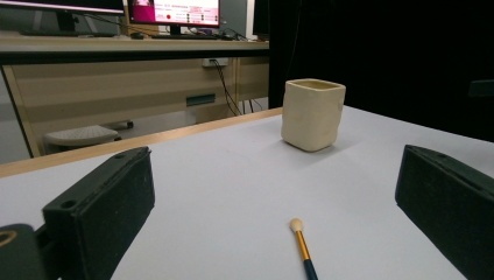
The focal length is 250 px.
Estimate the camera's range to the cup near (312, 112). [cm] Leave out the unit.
40
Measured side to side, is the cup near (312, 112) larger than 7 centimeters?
Yes
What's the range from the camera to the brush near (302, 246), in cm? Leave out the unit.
23
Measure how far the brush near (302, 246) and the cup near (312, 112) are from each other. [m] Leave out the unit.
0.22
